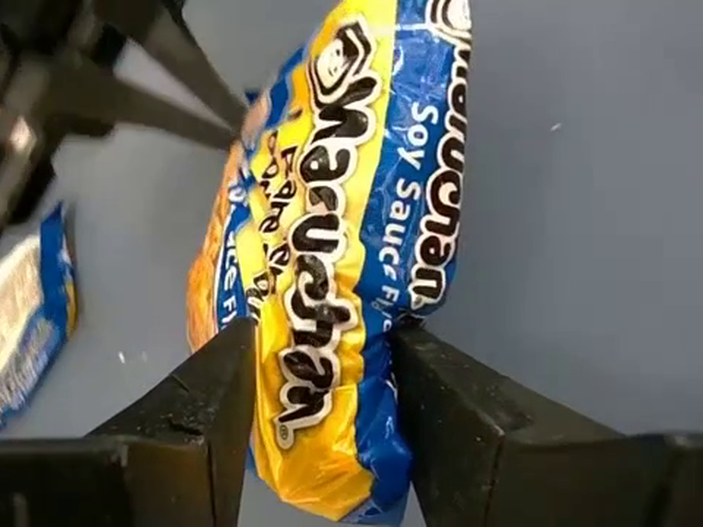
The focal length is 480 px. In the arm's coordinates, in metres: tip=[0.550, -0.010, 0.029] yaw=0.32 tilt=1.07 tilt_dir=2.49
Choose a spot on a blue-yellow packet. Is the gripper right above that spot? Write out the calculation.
Blue-yellow packet: at (331, 233)
Where the gripper would land: (333, 343)
Error right in the picture ≈ 0.017 m
Error up in the picture ≈ 0.014 m
Picture right, in the arm's axes = (cos(yaw), sin(yaw)) = (cos(0.32), sin(0.32)) = (0.949, 0.315)
Picture up, in the arm's axes = (-sin(yaw), cos(yaw)) = (-0.315, 0.949)
Move = error right * picture right + error up * picture up = 0.017 * (0.949, 0.315) + 0.014 * (-0.315, 0.949) = (0.012, 0.019) m
Target = tip + move = (0.550, -0.010) + (0.012, 0.019) = (0.562, 0.009) m
Length of the move = sqrt(0.012^2 + 0.019^2) = 0.022 m
Lined up (within 0.02 m)? 0.022 >= 0.02, so no
